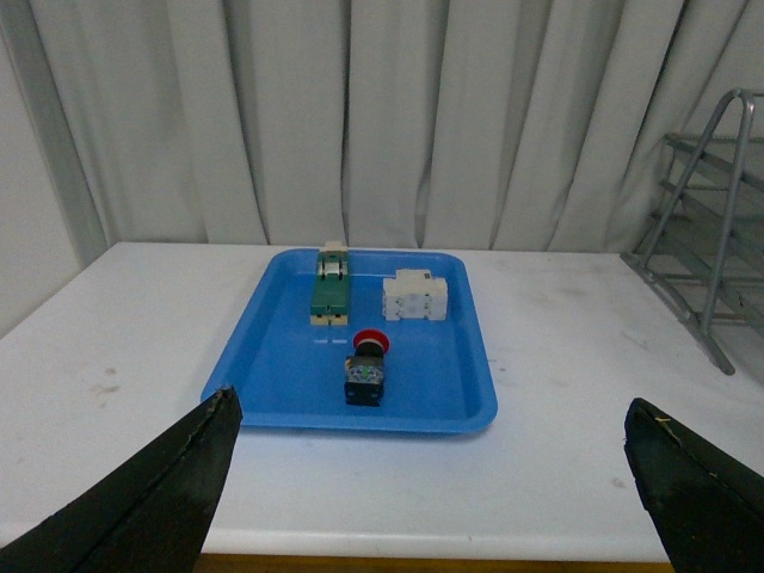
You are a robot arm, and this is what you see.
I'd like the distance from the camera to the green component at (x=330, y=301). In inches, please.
22.6 in
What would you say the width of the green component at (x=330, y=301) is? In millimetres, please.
42 mm
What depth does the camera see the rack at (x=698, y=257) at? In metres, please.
0.590 m
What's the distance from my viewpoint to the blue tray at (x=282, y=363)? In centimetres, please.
51.7 cm
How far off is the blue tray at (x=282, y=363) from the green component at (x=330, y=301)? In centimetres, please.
9.8 cm
